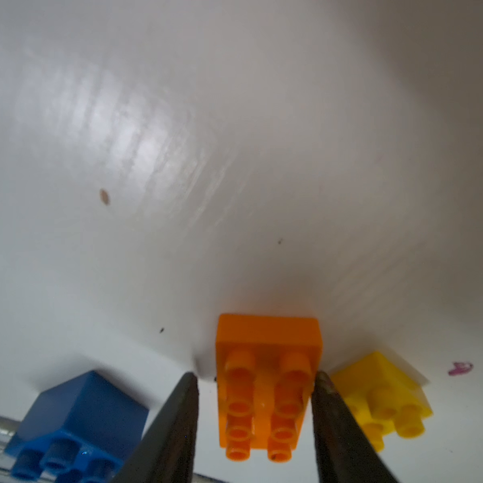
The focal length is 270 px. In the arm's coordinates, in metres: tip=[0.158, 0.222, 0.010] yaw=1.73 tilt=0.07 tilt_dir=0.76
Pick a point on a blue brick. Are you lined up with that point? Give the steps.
Blue brick: pixel (79, 431)
Spot straight below the gripper: (253, 392)
Offset right in the picture ≈ -0.059 m
Offset up in the picture ≈ -0.008 m
Picture right, in the arm's axes = (cos(yaw), sin(yaw)) = (cos(1.73), sin(1.73)) = (-0.159, 0.987)
Picture up, in the arm's axes = (-sin(yaw), cos(yaw)) = (-0.987, -0.159)
Move = offset right × picture right + offset up × picture up = -0.059 × (-0.159, 0.987) + (-0.008) × (-0.987, -0.159) = (0.017, -0.057) m
Target = tip + move = (0.158, 0.222) + (0.017, -0.057) = (0.175, 0.165) m
Distance to move = √(0.017² + (-0.057)²) = 0.059 m
Lined up (within 0.02 m)? 0.059 ≥ 0.02, so no
